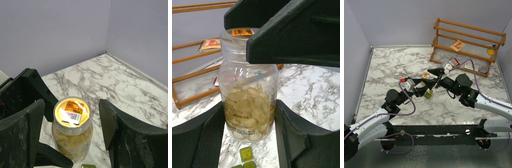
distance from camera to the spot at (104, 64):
31.1 in
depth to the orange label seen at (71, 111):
5.6 in
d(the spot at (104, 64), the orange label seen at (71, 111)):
26.5 in
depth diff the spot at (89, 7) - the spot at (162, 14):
4.9 in
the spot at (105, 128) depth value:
4.7 in
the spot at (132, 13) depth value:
26.4 in
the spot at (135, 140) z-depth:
2.4 in
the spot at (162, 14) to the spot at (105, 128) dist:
24.3 in
